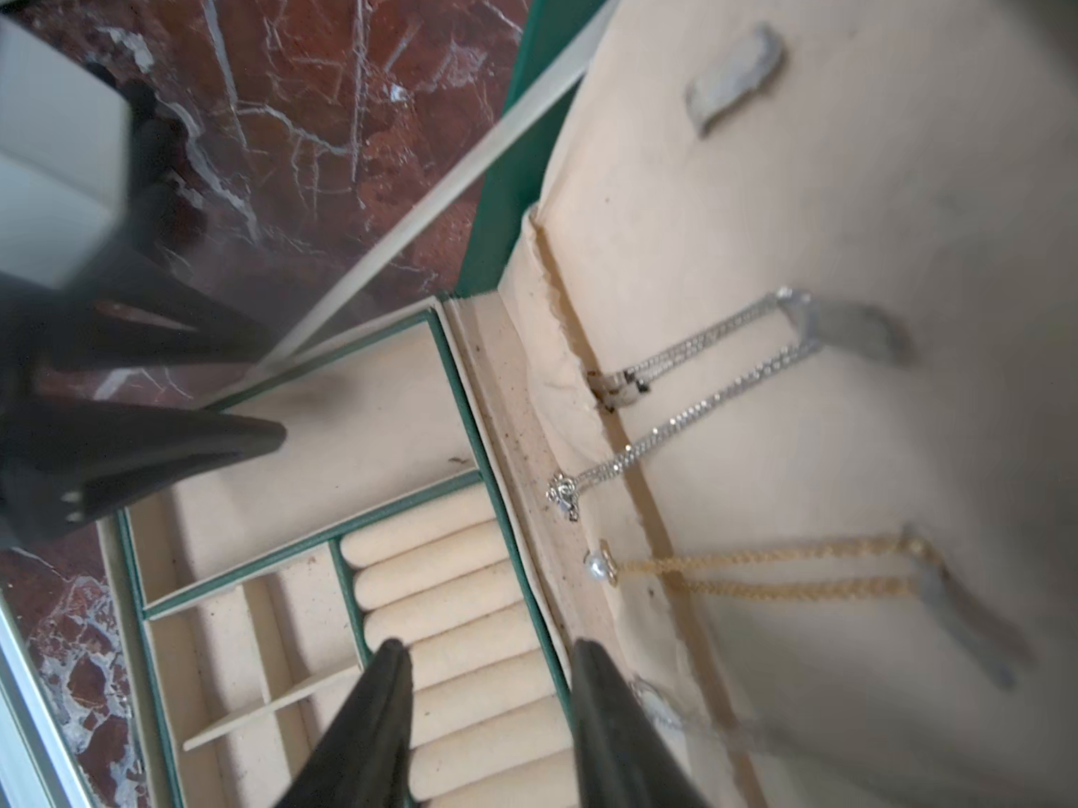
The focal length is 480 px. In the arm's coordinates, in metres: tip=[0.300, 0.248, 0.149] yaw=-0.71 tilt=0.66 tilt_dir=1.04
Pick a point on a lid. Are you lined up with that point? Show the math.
Lid: pixel (926, 180)
Going straight down, the gripper lands at: (521, 577)
Offset right in the image ≈ 0.061 m
Offset up in the image ≈ 0.068 m
Image right, in the arm's axes = (cos(yaw), sin(yaw)) = (cos(-0.71), sin(-0.71)) = (0.758, -0.652)
Image up, in the arm's axes = (-sin(yaw), cos(yaw)) = (0.652, 0.758)
Move = offset right * image right + offset up * image up = 0.061 * (0.758, -0.652) + 0.068 * (0.652, 0.758) = (0.091, 0.012) m
Target = tip + move = (0.300, 0.248) + (0.091, 0.012) = (0.391, 0.260) m
Distance to move = sqrt(0.091^2 + 0.012^2) = 0.092 m
Lined up (within 0.02 m)? 0.092 >= 0.02, so no
